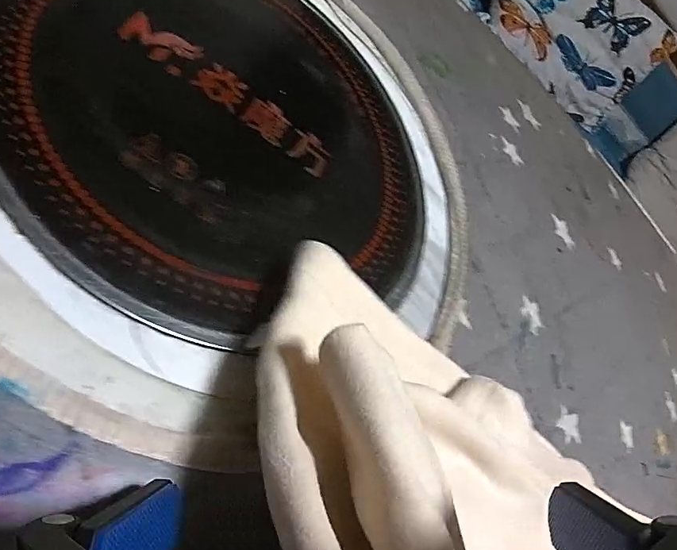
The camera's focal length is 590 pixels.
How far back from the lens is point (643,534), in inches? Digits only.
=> 3.7
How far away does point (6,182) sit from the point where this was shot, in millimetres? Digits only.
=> 166
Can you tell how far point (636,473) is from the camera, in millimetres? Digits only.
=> 358
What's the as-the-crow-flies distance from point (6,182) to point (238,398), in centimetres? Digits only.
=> 10.5
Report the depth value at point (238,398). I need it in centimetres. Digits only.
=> 18.8
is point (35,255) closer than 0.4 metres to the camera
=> Yes.
